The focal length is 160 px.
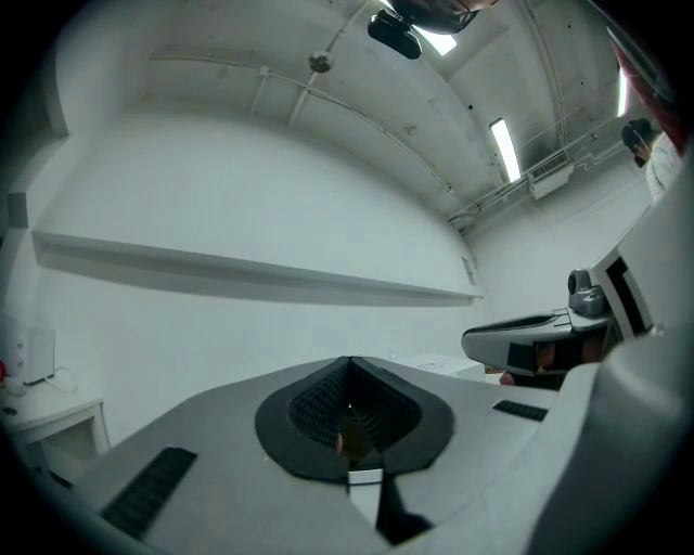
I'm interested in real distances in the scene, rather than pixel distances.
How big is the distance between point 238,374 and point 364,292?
95.5cm

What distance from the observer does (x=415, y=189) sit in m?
2.290

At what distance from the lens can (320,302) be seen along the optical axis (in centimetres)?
99.9

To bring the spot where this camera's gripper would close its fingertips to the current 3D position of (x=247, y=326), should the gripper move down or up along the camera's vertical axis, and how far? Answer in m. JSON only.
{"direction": "down", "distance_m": 0.198}

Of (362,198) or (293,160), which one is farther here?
(362,198)

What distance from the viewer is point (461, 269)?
240.1cm

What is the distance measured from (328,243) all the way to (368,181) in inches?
43.27

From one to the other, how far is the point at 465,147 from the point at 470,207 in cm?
119.8

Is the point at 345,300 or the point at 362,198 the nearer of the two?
the point at 345,300

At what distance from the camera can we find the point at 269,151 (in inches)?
39.89

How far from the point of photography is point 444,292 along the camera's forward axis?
1.810 m

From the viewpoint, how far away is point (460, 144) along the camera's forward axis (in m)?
1.692

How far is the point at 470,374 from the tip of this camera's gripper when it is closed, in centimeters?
35.2

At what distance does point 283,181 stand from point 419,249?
57.05 inches

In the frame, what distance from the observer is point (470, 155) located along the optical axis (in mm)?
1820

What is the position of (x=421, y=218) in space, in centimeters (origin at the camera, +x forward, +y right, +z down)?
(210.5, 101.0, -81.6)

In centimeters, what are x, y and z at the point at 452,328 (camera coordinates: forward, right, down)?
(184.0, 132.9, 67.0)

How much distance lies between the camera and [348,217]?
121.7 centimetres

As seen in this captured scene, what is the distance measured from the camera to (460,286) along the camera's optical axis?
2.098 meters

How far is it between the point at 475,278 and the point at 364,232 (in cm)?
292.4

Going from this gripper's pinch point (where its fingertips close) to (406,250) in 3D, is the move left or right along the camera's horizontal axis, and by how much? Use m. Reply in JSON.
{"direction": "right", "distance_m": 0.544}

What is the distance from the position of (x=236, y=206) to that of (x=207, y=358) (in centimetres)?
78.0

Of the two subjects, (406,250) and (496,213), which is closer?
(406,250)

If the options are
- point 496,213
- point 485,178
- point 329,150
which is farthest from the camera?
point 496,213

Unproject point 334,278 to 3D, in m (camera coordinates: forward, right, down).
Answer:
(1.012, -0.089, 0.008)

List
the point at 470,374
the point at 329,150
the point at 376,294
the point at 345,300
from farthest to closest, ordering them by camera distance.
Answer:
the point at 329,150
the point at 376,294
the point at 345,300
the point at 470,374

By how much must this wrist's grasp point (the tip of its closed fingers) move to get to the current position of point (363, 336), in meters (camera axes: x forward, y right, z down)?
(0.975, 0.095, 0.359)
